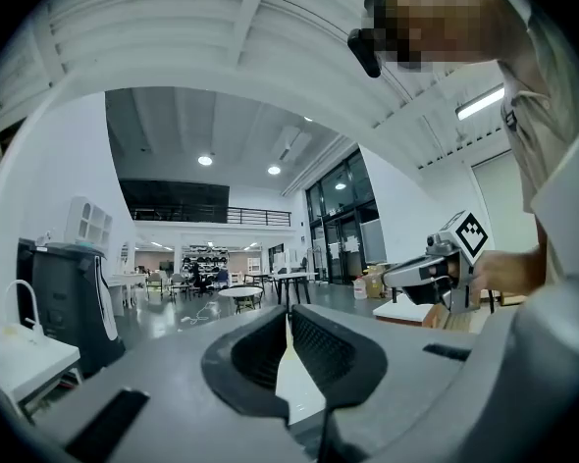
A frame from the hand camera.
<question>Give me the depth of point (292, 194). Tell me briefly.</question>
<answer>Maybe 25.7 feet.</answer>
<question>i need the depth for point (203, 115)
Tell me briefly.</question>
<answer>I'd estimate 13.5 feet.</answer>
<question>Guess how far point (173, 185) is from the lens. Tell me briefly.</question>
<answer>Somewhere near 18.8 feet.</answer>
